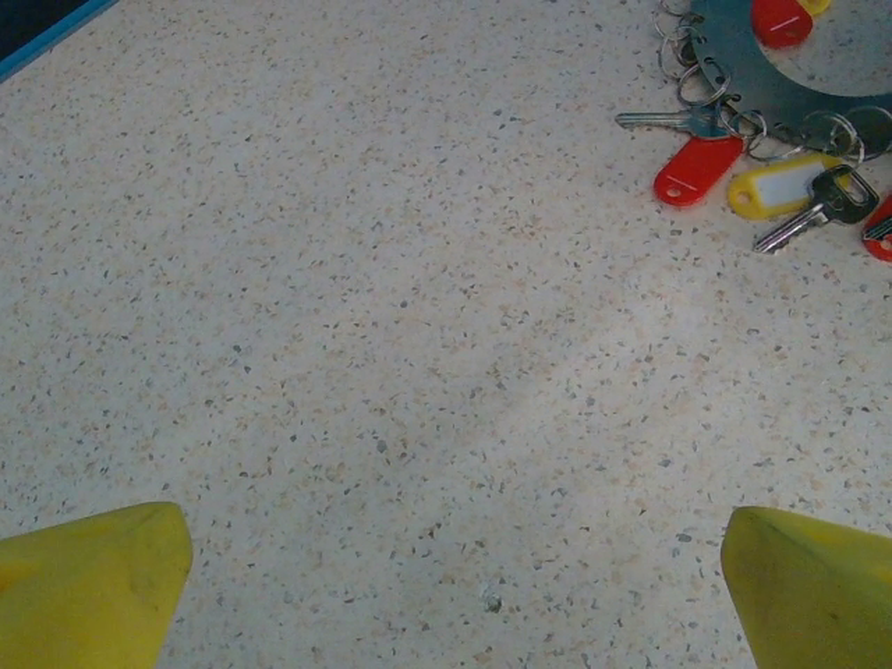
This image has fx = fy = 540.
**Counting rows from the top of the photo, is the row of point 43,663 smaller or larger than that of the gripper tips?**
larger

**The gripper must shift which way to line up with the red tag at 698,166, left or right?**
right

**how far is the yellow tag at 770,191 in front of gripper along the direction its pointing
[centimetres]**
16.4cm

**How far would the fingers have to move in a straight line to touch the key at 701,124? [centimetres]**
23.1cm

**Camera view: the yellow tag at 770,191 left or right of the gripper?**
right

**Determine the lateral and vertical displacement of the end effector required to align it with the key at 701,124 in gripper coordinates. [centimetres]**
right: 11.2cm, up: 4.6cm

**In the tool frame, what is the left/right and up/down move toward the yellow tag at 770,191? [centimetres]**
right: 13.2cm, up: 2.3cm

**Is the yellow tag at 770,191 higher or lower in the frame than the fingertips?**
higher

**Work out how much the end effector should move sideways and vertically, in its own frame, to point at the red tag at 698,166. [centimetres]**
right: 10.6cm, up: 3.1cm

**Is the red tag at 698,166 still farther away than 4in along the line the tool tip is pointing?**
yes

